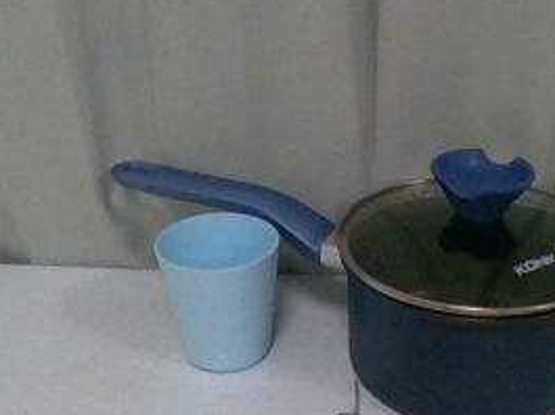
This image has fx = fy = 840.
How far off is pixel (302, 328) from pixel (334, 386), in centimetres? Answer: Best guess: 7 cm.
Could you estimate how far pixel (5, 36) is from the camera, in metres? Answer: 0.56 m or so.
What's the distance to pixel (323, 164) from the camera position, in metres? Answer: Somewhere near 0.58 m.
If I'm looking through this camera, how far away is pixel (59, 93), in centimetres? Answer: It's roughly 58 cm from the lens.
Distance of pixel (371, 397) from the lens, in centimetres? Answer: About 52 cm.
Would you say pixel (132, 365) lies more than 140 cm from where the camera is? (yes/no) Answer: No
